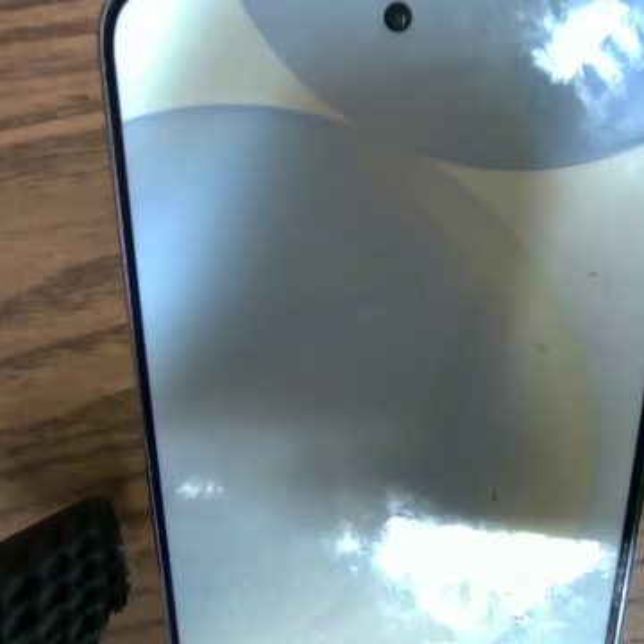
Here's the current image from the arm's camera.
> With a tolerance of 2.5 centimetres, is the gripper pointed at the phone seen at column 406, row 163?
no
